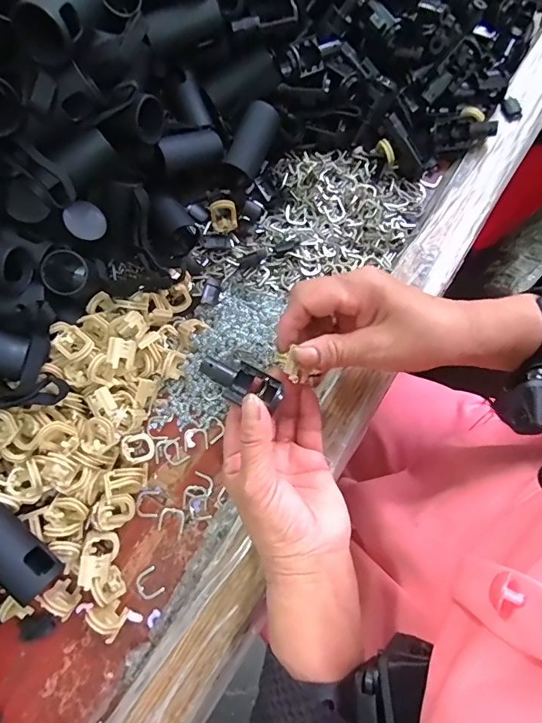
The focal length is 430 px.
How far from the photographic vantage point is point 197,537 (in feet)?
1.024

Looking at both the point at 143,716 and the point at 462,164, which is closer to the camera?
the point at 143,716

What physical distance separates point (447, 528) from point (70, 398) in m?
0.281

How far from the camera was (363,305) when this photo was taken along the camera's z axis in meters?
0.247

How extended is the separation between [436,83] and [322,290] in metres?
0.249

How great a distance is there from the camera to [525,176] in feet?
2.211

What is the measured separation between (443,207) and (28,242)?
1.072ft

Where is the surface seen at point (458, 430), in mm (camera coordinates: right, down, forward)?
(177, 66, 405)

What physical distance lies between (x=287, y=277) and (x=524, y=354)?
182 mm

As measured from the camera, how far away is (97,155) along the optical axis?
288 mm

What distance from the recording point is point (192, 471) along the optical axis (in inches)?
12.75

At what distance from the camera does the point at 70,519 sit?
0.302 metres

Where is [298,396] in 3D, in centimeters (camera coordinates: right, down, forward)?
(1.9, 2.4, 29.3)

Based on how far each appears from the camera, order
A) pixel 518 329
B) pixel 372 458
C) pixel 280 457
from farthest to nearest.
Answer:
pixel 372 458, pixel 280 457, pixel 518 329

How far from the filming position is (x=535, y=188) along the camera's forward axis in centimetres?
67.4

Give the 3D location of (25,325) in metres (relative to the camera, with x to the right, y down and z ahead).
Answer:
(-0.168, -0.025, 0.292)

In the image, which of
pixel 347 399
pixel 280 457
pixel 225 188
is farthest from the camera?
pixel 225 188

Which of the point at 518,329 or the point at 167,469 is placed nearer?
the point at 518,329

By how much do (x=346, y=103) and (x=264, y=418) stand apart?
11.03 inches

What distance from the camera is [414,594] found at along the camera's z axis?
277 millimetres

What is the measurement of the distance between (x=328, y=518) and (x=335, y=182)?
0.900 feet

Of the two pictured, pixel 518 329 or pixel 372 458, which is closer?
pixel 518 329

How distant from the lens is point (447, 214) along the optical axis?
1.189 ft
